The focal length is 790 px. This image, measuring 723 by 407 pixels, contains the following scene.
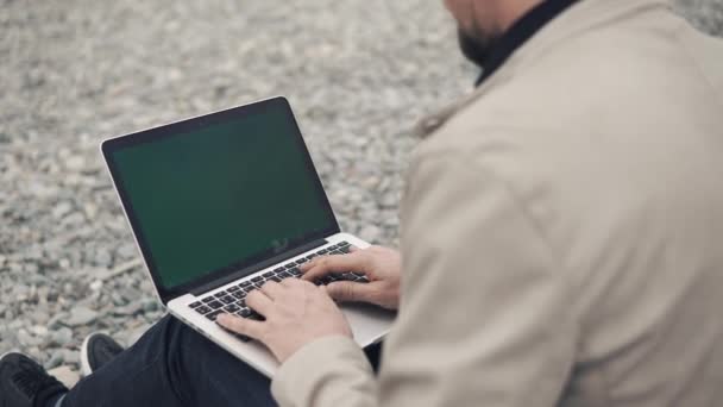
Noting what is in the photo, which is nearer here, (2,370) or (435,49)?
(2,370)

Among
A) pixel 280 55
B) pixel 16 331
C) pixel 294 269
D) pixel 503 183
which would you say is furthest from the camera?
pixel 280 55

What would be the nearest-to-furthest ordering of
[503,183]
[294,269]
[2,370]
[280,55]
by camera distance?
[503,183], [294,269], [2,370], [280,55]

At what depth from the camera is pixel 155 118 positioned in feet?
16.0

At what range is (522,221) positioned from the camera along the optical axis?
3.16 ft

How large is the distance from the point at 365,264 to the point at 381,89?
358 cm

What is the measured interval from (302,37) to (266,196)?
4290mm

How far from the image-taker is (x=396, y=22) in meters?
6.57

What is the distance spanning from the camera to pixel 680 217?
39.8 inches

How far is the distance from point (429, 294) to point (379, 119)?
3.86m

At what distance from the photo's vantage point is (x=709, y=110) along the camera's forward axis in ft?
3.71

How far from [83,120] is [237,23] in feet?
6.76

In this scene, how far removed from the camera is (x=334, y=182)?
4.13 meters

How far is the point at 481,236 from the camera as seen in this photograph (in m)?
0.97

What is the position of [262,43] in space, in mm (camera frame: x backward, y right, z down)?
(-6078, -759, -1223)

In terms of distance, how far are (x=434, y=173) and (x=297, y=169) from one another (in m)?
1.13

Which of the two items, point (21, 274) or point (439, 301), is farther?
point (21, 274)

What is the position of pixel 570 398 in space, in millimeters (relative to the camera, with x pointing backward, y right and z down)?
(-1077, 283, 264)

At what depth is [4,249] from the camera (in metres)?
3.47

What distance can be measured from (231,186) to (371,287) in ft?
1.82

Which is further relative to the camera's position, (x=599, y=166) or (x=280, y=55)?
(x=280, y=55)

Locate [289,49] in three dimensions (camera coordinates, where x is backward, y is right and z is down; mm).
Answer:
(-5938, -537, -1151)

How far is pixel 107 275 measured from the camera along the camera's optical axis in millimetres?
3355
